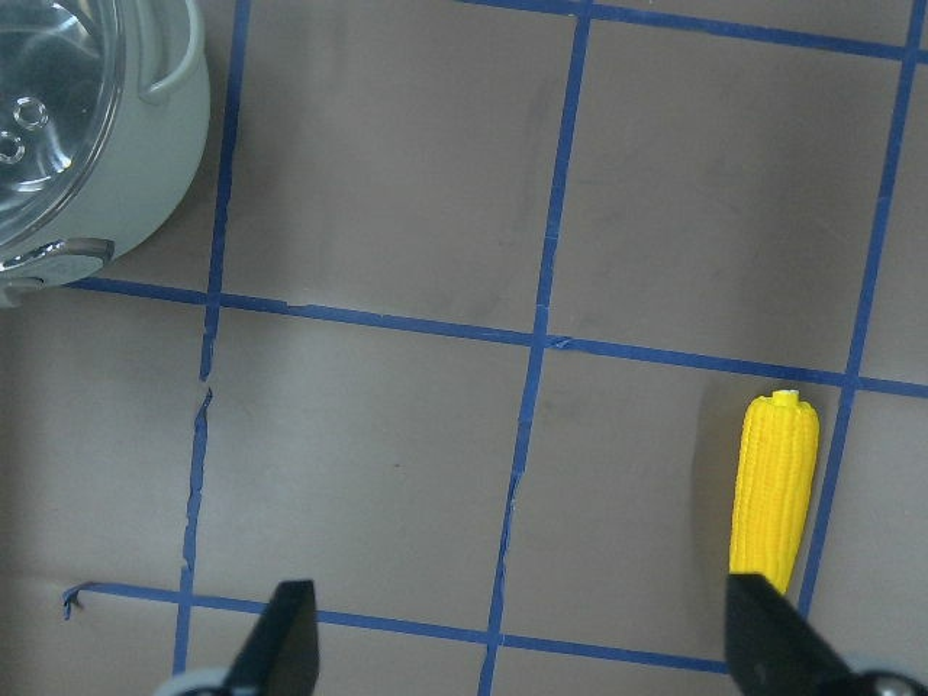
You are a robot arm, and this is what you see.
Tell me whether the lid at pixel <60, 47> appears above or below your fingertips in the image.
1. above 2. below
1. above
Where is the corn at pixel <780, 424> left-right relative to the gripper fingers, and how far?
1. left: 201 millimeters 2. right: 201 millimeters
2. right: 201 millimeters
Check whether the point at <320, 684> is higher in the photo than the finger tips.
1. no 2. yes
1. no
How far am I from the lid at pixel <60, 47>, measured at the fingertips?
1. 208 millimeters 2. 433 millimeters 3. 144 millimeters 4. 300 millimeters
2. 433 millimeters
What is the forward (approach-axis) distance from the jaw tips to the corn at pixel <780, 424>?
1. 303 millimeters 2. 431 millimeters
1. 303 millimeters
